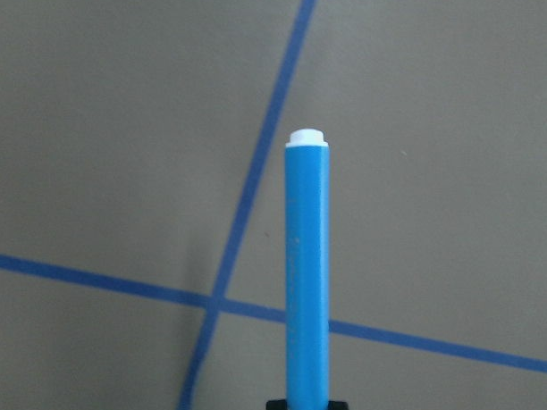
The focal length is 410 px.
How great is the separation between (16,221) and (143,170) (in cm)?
8.5

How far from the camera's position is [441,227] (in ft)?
1.013

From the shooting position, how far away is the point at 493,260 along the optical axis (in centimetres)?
31.9

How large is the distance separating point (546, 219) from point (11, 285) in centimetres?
38.9

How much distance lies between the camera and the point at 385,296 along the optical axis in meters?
0.307

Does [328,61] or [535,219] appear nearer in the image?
[328,61]

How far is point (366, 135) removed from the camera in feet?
0.959

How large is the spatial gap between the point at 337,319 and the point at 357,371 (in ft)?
0.145

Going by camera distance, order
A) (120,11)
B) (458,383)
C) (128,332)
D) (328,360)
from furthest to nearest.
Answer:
(458,383) → (328,360) → (128,332) → (120,11)

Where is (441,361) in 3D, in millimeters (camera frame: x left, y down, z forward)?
(-129, 121, 320)

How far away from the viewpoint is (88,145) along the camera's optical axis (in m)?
0.264

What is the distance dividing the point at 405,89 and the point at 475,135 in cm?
6.5

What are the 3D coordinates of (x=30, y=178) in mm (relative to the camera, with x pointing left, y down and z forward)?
(154, -17, 260)

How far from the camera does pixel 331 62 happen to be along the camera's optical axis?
283 millimetres

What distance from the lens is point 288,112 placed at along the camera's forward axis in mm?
282

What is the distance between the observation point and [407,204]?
0.303 m

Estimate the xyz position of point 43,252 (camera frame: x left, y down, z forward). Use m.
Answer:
(0.149, 0.031, 0.266)

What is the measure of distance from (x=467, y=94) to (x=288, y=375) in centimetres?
25.3

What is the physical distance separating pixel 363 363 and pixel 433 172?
15.1 cm

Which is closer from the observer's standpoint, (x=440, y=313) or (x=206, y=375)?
(x=206, y=375)

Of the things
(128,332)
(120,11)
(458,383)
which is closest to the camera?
(120,11)

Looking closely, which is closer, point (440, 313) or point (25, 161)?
point (25, 161)

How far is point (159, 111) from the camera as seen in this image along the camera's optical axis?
269 mm
